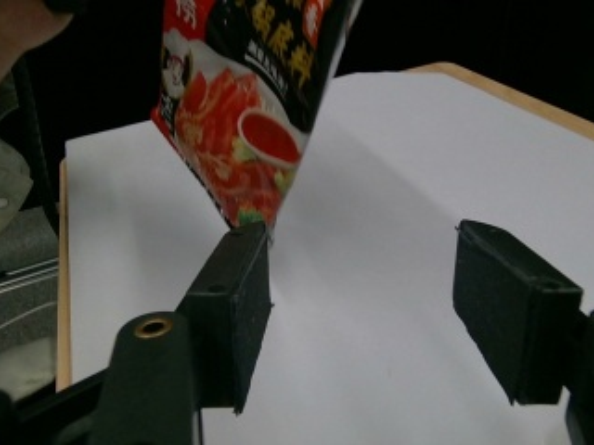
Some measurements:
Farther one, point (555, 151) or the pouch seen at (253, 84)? It would be point (555, 151).
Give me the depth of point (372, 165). About 397 millimetres from the camera.
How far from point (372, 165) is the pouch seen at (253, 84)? Straight line: 202 millimetres.
